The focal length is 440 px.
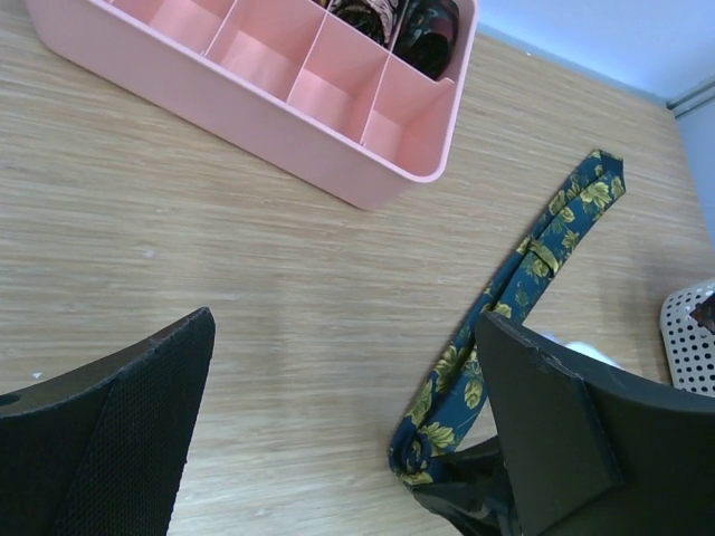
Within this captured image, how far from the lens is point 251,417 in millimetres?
299

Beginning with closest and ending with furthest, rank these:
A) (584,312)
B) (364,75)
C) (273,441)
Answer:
(273,441) → (364,75) → (584,312)

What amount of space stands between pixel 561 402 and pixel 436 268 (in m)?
0.317

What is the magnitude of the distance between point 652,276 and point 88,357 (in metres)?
0.628

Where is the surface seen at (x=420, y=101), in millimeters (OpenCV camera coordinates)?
(56, -153, 395)

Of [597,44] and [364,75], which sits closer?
[364,75]

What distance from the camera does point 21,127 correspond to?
0.935 ft

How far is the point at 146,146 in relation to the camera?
31.9cm

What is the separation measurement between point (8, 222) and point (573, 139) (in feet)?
1.980

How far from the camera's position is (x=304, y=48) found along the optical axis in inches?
14.67

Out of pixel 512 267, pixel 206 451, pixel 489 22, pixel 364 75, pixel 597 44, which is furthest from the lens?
pixel 597 44

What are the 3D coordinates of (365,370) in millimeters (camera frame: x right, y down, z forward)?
(6, 79, 347)

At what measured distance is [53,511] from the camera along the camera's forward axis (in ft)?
0.230

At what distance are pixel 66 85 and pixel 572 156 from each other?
545 millimetres

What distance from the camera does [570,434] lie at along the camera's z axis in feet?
0.296

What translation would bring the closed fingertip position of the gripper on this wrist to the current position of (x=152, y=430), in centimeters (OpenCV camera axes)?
(-4.6, 2.0, -4.5)

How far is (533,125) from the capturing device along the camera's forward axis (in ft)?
1.779

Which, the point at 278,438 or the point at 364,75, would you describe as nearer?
the point at 278,438

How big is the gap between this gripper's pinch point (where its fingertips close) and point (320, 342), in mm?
193

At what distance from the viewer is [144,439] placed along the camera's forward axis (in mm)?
101

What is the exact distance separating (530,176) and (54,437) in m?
0.524

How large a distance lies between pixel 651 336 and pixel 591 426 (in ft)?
1.799

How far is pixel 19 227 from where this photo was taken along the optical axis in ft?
0.882

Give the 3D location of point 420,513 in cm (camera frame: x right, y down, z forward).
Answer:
(4.8, 18.6, 33.4)

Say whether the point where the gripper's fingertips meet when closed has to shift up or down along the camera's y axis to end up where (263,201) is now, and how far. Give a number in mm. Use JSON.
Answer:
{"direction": "up", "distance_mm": 73}

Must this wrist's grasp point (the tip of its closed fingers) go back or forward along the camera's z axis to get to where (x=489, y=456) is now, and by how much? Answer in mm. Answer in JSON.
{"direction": "forward", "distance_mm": 115}
